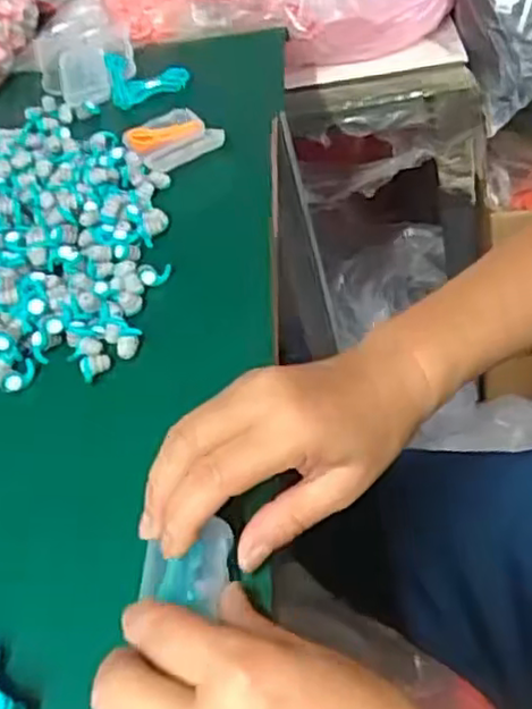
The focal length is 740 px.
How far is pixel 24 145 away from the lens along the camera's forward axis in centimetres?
56.0

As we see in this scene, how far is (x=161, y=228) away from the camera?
495mm

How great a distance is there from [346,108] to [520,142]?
257mm

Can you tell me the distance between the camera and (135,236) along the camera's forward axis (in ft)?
1.600

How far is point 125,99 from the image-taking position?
2.027 ft

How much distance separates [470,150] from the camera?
788mm

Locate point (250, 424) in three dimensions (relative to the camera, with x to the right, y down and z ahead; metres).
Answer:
(-0.004, 0.029, 0.314)

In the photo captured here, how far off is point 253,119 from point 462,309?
0.488 m

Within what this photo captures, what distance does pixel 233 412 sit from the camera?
1.045 feet

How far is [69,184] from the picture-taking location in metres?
0.518

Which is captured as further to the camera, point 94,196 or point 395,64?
point 395,64

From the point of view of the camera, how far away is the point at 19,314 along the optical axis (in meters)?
0.459

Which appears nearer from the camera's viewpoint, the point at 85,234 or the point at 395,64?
the point at 85,234

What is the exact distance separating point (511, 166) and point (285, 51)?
0.348 m

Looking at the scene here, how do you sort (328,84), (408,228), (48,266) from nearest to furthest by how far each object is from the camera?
(48,266)
(328,84)
(408,228)

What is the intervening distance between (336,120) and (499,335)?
46.7 cm

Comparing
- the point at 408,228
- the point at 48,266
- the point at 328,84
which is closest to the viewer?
the point at 48,266

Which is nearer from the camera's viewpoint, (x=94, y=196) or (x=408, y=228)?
(x=94, y=196)

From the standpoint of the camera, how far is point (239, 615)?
0.298 m

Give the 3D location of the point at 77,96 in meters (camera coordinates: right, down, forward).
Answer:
(-0.146, -0.209, 0.624)

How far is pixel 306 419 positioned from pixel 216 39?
49.3 cm

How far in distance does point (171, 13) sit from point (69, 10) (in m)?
0.093

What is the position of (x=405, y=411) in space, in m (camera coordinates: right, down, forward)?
(0.066, 0.026, 0.336)
